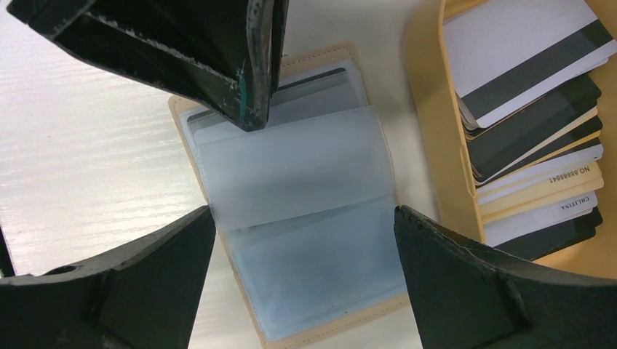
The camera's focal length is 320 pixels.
1. Report the depth value at the spot at (527, 160).
About 0.169 metres.
2. Measure the spot at (527, 160) to the spot at (207, 180), straight line.
About 0.170 metres.
3. How far back from the lens is the spot at (22, 107)?
About 0.156 metres.
4. Of the spot at (578, 35) and the spot at (132, 63), which is a longer way from the camera?
The spot at (578, 35).
5. How far is the spot at (447, 22) away from the spot at (22, 107)?
About 0.217 metres.
6. which is nearer, the spot at (109, 304) or the spot at (447, 22)
The spot at (109, 304).
7. How much distance lies between the spot at (109, 304) and the spot at (132, 63), point to point?
About 0.075 metres.
8. In this picture, how far from the camera is the spot at (207, 180)?
About 0.157 metres.
